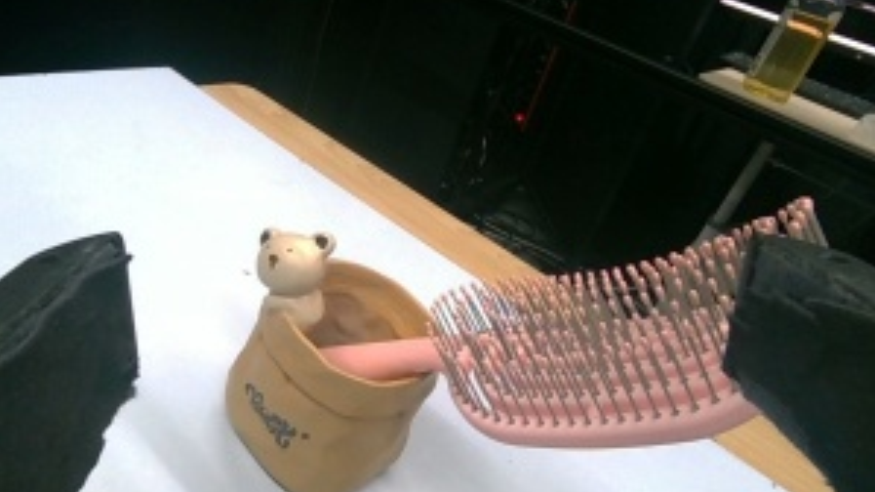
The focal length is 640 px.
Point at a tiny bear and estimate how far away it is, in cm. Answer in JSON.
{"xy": [294, 253], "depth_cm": 24.3}
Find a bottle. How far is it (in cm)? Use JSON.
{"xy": [809, 16], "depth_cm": 104.1}
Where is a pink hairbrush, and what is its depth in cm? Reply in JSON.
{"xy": [577, 355], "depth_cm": 17.8}
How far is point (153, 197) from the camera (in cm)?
43.0
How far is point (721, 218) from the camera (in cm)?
147.5
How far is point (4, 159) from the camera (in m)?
0.417
